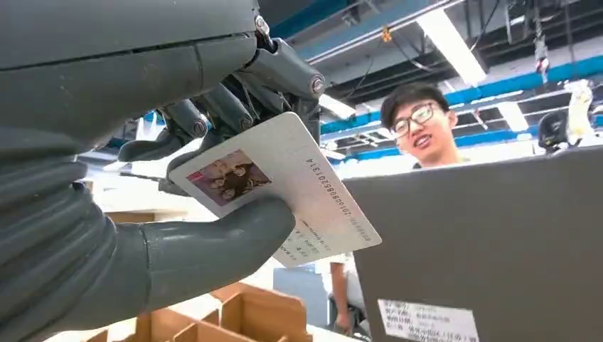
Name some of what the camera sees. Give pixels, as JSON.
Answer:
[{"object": "card", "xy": [274, 186]}]

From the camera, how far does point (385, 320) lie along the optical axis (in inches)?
8.61

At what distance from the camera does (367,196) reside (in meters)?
0.214

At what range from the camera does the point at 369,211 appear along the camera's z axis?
0.704ft

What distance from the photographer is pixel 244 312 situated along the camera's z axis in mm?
306
